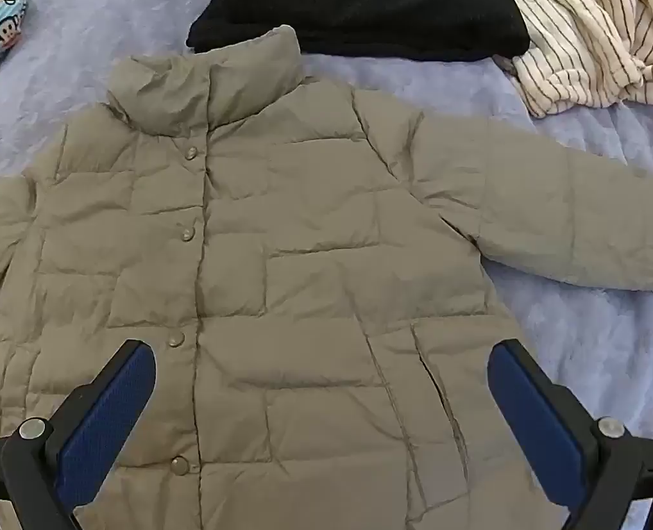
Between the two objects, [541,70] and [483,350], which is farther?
[541,70]

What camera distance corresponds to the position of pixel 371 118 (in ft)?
1.331

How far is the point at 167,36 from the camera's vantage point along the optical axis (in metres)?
0.520

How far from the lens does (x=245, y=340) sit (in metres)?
0.316

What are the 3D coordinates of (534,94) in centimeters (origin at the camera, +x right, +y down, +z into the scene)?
(27.3, -21.7, 43.0)

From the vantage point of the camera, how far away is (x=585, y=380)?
0.318 m

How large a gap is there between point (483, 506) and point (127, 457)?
29.1 cm

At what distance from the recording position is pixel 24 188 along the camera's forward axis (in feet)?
1.248

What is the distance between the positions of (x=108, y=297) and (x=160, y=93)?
0.781 ft

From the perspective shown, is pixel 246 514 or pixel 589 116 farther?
pixel 589 116

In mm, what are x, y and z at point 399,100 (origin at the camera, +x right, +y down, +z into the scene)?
(88, -193, 435)

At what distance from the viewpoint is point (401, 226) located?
0.354 metres

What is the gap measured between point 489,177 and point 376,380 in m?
0.227

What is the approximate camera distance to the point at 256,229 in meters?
0.367

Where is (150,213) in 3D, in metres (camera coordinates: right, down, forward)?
(-0.183, -0.051, 0.380)

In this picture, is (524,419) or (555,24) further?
(555,24)

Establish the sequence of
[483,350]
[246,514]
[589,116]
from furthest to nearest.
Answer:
1. [589,116]
2. [483,350]
3. [246,514]

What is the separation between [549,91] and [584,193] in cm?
15.4

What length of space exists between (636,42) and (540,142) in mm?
284

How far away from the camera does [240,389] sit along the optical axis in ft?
0.969

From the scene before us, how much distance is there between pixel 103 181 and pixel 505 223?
43.3 centimetres

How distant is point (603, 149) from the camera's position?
15.77 inches

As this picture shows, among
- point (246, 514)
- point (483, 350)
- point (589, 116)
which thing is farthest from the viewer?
point (589, 116)
